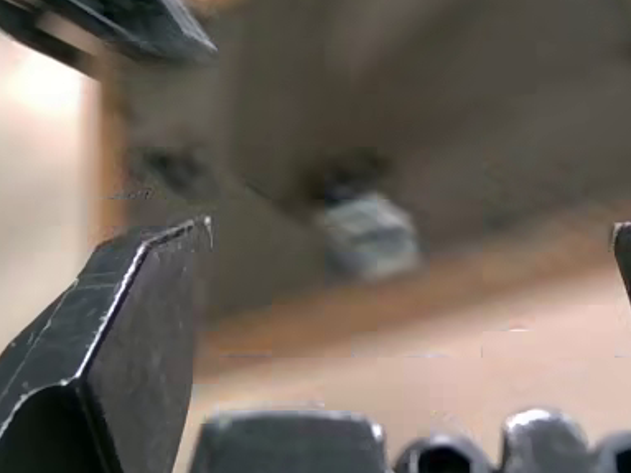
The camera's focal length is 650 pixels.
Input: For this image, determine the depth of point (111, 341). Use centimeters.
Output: 6.6 centimeters
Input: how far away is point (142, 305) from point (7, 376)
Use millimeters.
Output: 16 millimeters
